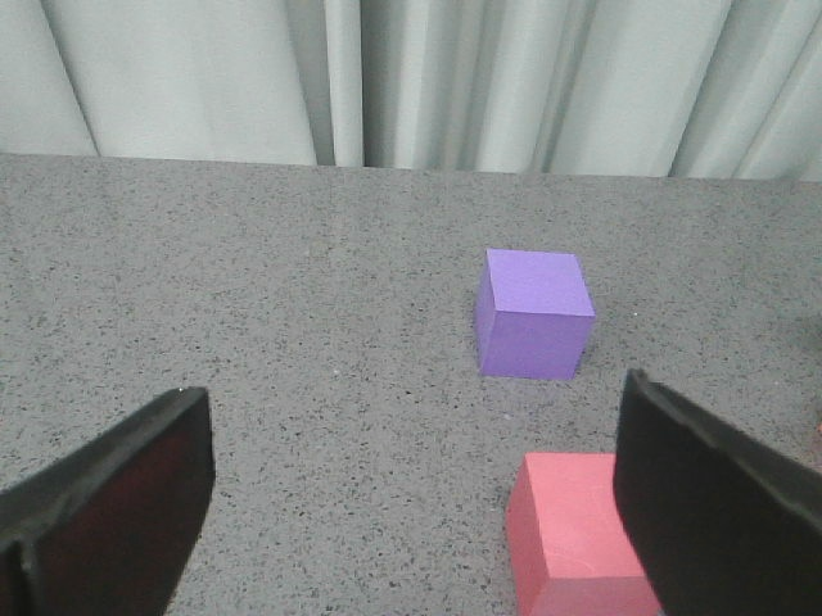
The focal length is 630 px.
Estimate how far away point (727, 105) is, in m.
0.592
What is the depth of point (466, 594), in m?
0.309
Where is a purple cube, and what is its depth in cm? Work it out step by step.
Position in the image: (534, 311)
Edge pixels: (530, 378), (538, 252)
Size in pixels = sqrt((538 - 530)**2 + (378 - 252)**2) = 126 px
Actual size ~ 8.3 cm
Depth = focal length * actual size / size in pixels = 630 * 8.3 / 126 = 41.5 cm
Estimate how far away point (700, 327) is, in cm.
46.7
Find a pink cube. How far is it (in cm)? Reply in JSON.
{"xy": [574, 564], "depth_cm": 26.4}
